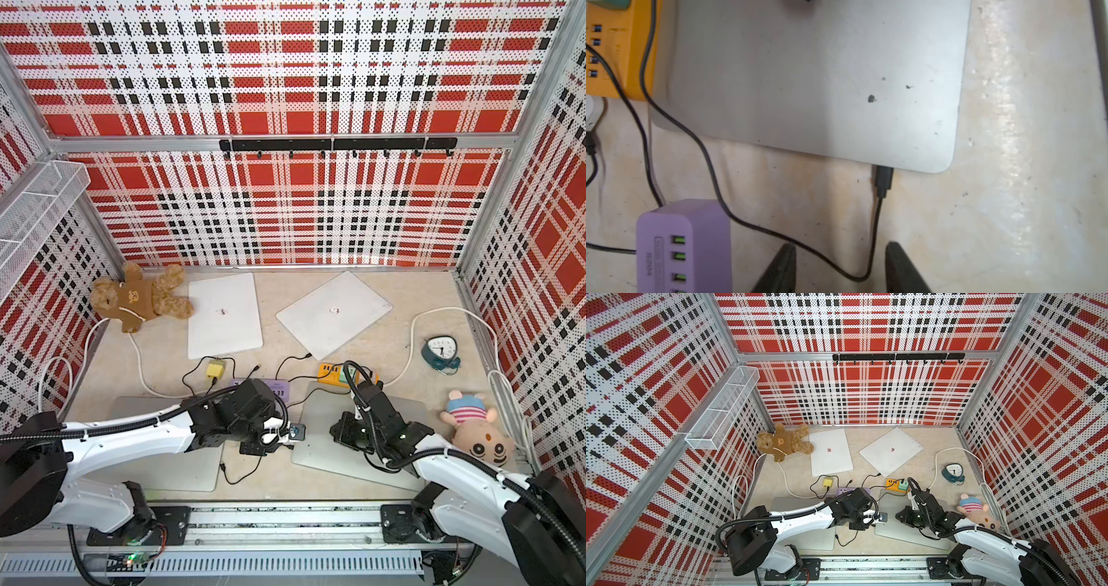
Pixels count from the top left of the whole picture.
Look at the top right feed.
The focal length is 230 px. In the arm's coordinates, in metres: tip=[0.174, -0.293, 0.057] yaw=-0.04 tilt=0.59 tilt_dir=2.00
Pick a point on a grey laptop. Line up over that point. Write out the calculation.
Grey laptop: at (820, 64)
Spot straight below the gripper: (861, 216)
Offset right in the picture ≈ -0.020 m
Offset up in the picture ≈ 0.086 m
Picture right, in the arm's axes = (cos(yaw), sin(yaw)) = (cos(-0.04), sin(-0.04)) = (0.999, -0.040)
Picture up, in the arm's axes = (-sin(yaw), cos(yaw)) = (0.040, 0.999)
Move = offset right × picture right + offset up × picture up = -0.020 × (0.999, -0.040) + 0.086 × (0.040, 0.999) = (-0.017, 0.087) m
Target = tip + move = (0.174, -0.293) + (-0.017, 0.087) = (0.157, -0.206) m
Length of the move = √((-0.017)² + 0.087²) = 0.089 m
Already lined up (within 0.02 m)? 0.089 ≥ 0.02, so no
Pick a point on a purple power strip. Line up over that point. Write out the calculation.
Purple power strip: at (683, 259)
Spot straight below the gripper: (861, 216)
Offset right in the picture ≈ -0.106 m
Offset up in the picture ≈ -0.025 m
Picture right, in the arm's axes = (cos(yaw), sin(yaw)) = (cos(-0.04), sin(-0.04)) = (0.999, -0.040)
Picture up, in the arm's axes = (-sin(yaw), cos(yaw)) = (0.040, 0.999)
Move = offset right × picture right + offset up × picture up = -0.106 × (0.999, -0.040) + (-0.025) × (0.040, 0.999) = (-0.107, -0.021) m
Target = tip + move = (0.174, -0.293) + (-0.107, -0.021) = (0.067, -0.314) m
Length of the move = √((-0.107)² + (-0.021)²) = 0.109 m
Already lined up (within 0.02 m)? 0.109 ≥ 0.02, so no
